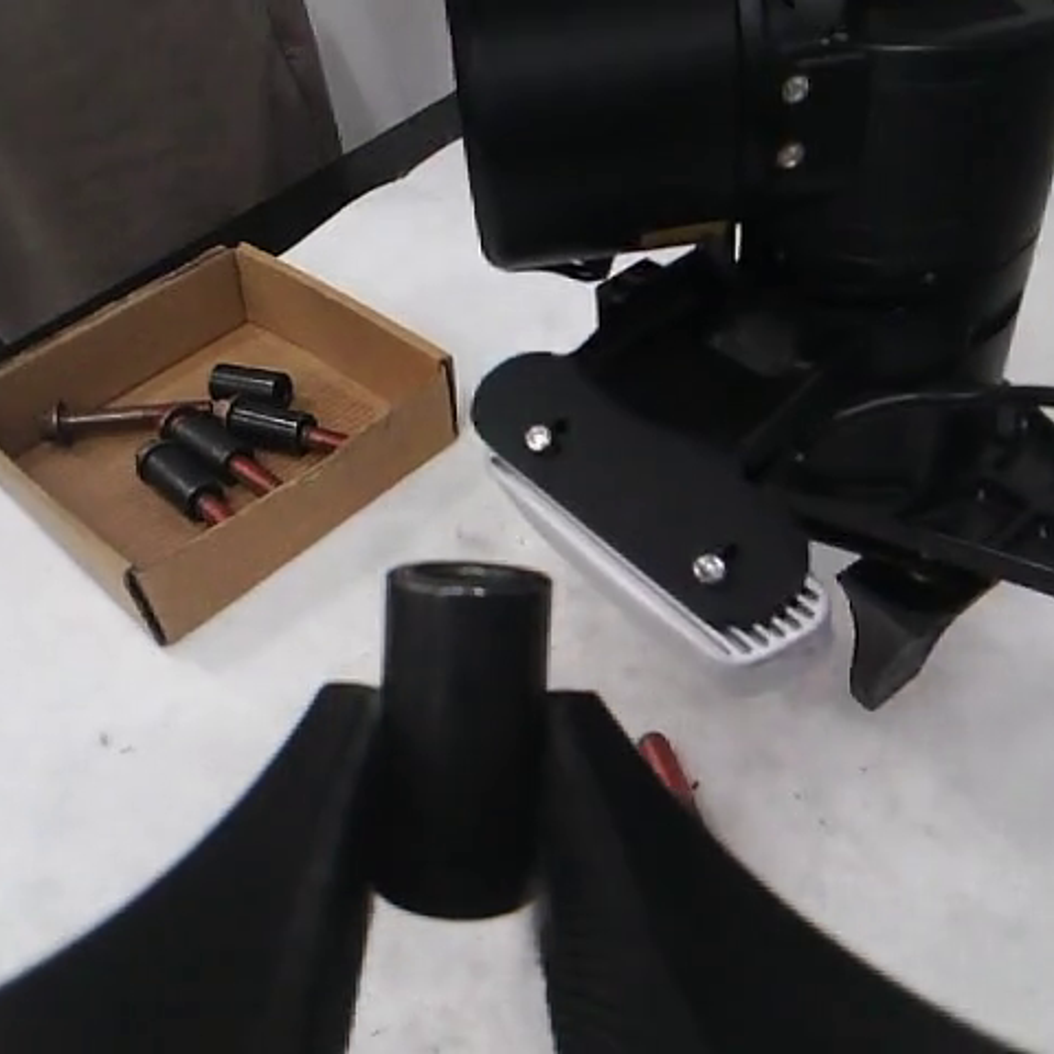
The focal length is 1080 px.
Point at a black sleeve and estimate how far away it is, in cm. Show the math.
Position in the image: (464, 736)
Opposite edges: (442, 919), (474, 562)
Apparent size = sqrt((474 - 442)^2 + (919 - 562)^2) = 358 px
True size ≈ 3.7 cm
Distance from the camera = focal length * true size / apparent size = 1080 * 3.7 / 358 = 11.2 cm
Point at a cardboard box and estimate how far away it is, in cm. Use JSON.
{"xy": [293, 506], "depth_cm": 39.4}
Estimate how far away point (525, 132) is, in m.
0.180
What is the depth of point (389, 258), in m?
0.565
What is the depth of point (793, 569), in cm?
17.8
